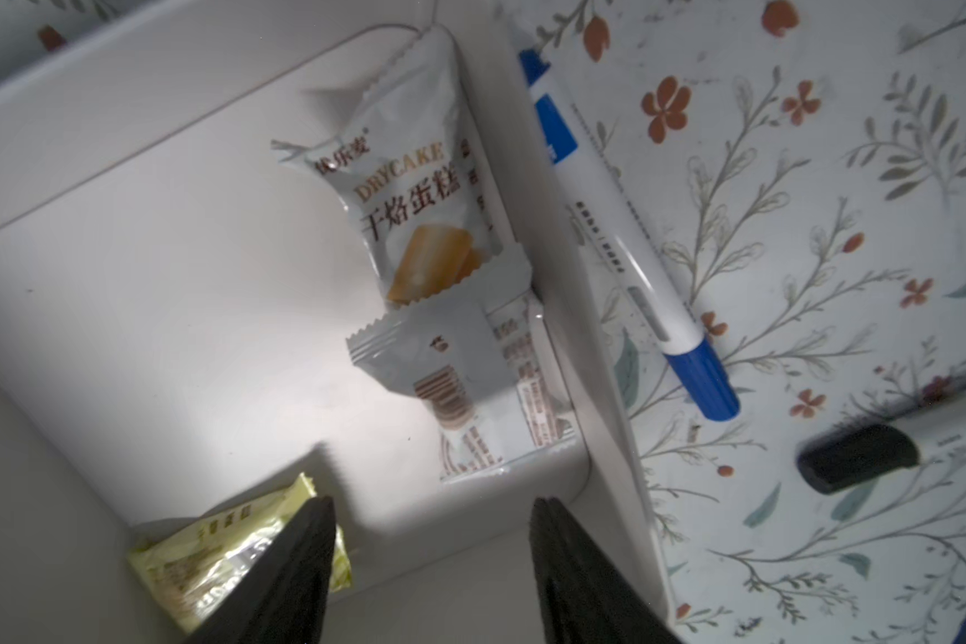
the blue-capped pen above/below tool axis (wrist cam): Up 2.1 in
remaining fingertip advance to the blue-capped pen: 2.0 in
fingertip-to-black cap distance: 7.4 in
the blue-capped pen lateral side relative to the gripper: Right
